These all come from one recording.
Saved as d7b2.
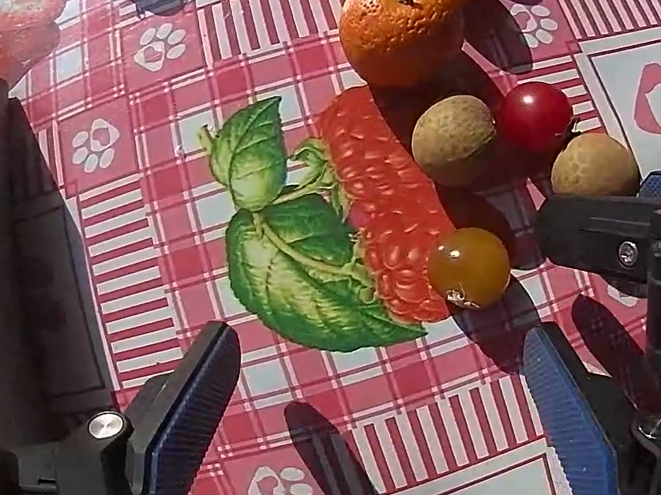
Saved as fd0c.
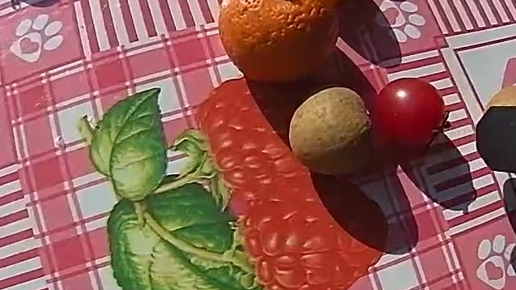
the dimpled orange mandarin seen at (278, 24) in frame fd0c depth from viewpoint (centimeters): 13.3
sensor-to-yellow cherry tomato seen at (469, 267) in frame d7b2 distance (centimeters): 12.4
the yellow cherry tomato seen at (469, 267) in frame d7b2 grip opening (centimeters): 2.2
